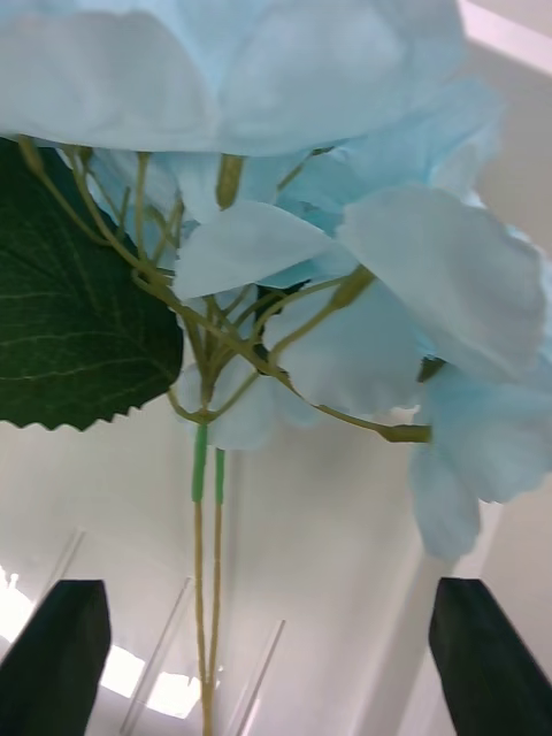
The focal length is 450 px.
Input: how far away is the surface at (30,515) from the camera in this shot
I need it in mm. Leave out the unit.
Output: 221
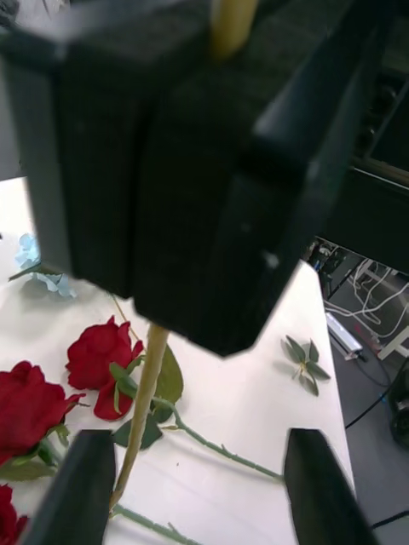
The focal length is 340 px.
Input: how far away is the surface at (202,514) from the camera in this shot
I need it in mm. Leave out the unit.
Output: 319
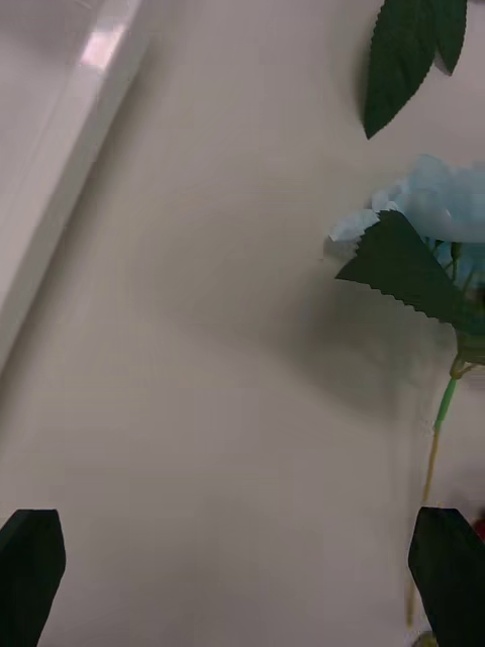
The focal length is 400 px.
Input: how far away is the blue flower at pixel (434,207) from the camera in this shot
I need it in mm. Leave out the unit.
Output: 217
